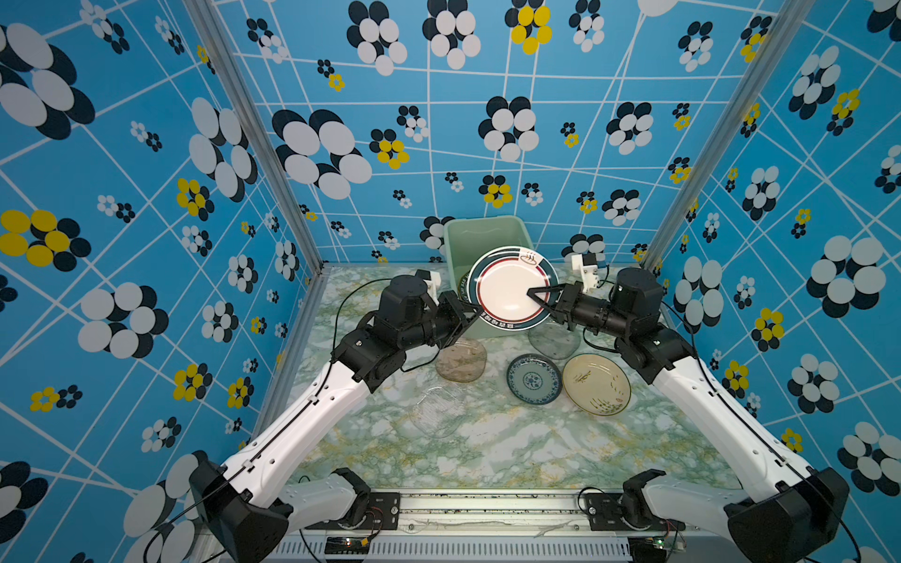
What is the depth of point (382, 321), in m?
0.517
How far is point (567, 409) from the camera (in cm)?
89.9
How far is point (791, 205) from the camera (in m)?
0.725
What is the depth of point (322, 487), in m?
0.582
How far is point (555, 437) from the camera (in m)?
0.854
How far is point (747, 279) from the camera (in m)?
0.841
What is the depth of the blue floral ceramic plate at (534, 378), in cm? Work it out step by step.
Real size: about 15.9 cm
Opposite edges: (514, 398), (553, 359)
Apparent size = sqrt((553 - 514)^2 + (398 - 359)^2) = 55 px
Focal length: about 350 px
Distance from the camera = focal length * real size / apparent size = 350 * 15.9 / 55 = 101.2 cm
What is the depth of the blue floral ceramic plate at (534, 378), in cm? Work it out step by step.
Real size: about 14.3 cm
Opposite edges: (514, 359), (553, 398)
Apparent size = sqrt((553 - 514)^2 + (398 - 359)^2) = 55 px
Distance from the camera = focal length * real size / apparent size = 350 * 14.3 / 55 = 91.0 cm
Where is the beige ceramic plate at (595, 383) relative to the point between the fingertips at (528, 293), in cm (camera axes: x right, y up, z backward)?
23.0, -24.1, -24.7
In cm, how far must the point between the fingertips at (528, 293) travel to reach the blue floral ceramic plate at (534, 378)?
35.4
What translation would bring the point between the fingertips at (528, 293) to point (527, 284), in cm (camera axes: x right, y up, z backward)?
-0.1, 1.9, -0.8
